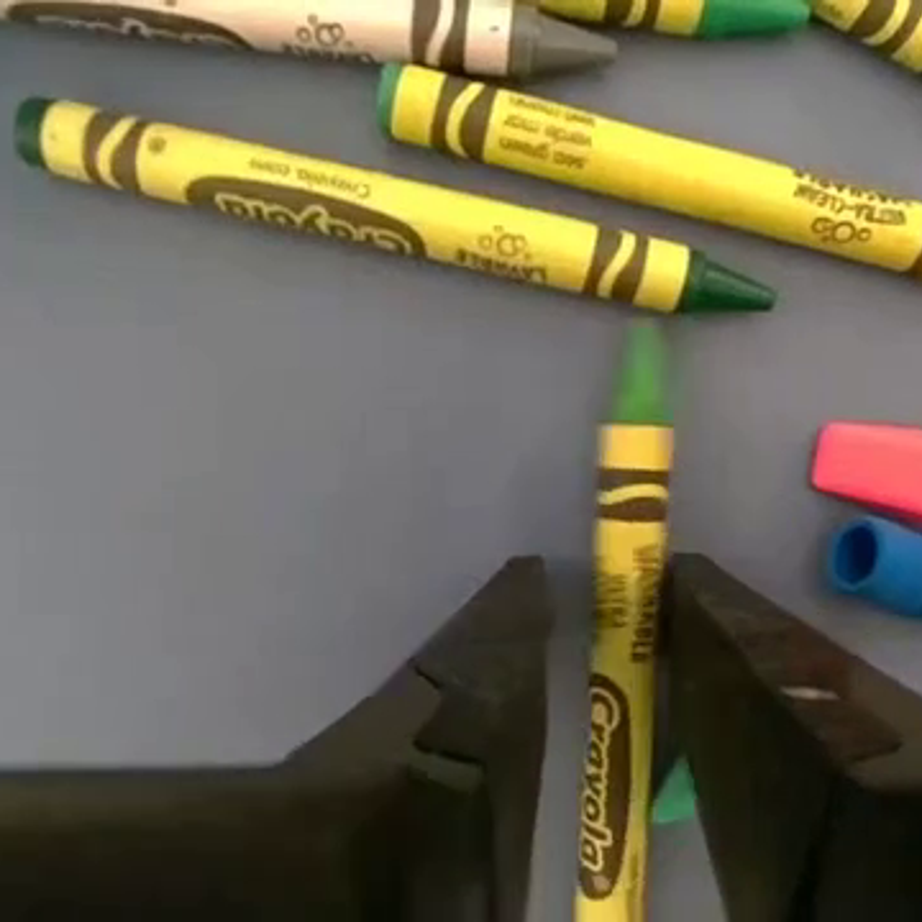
[request] How long is the yellow-green crayon seen at (249, 180) physically?
Options: 4.8 centimeters | 17.3 centimeters | 9.1 centimeters | 33.0 centimeters
[reply] 9.1 centimeters
